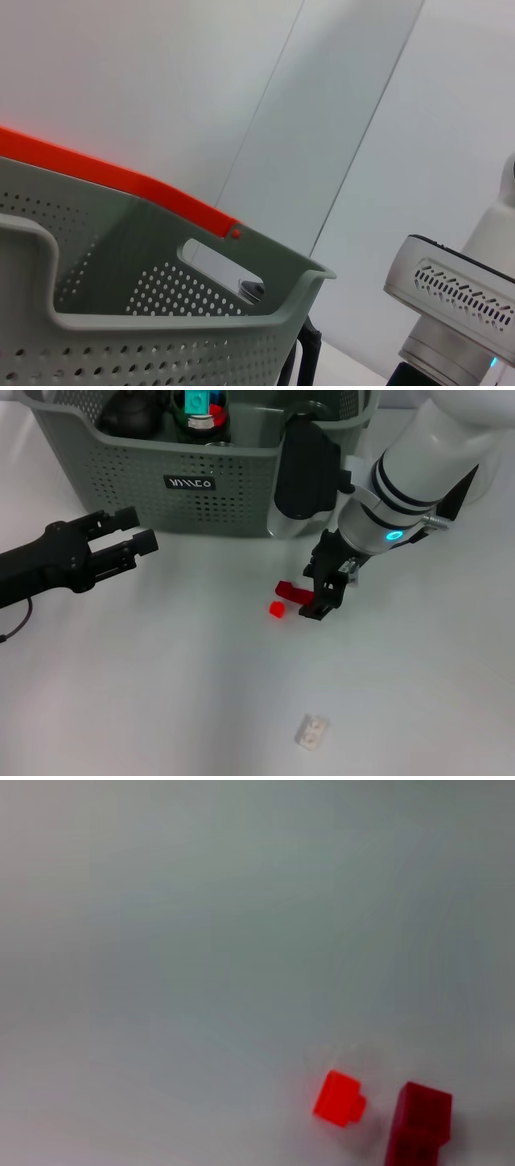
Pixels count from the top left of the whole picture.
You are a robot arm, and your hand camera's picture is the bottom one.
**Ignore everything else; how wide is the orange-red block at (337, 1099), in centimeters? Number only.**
1.6

